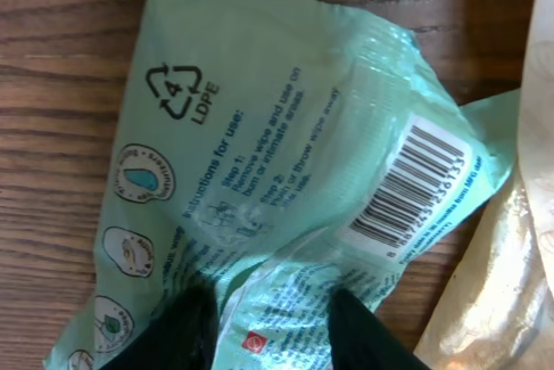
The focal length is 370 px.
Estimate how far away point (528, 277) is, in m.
0.09
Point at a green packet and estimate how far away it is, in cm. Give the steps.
Pixel: (304, 163)
Edge pixels: (111, 161), (426, 249)
Apparent span = √((426 - 111)² + (249 - 161)²) = 327 px
Physical span ≈ 7.1 cm
Distance = focal length × physical span / apparent span = 370 × 7.1 / 327 = 8.0 cm
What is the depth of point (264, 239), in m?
0.08
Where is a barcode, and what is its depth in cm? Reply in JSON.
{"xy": [428, 167], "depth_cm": 7.4}
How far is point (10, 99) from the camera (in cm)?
9.2
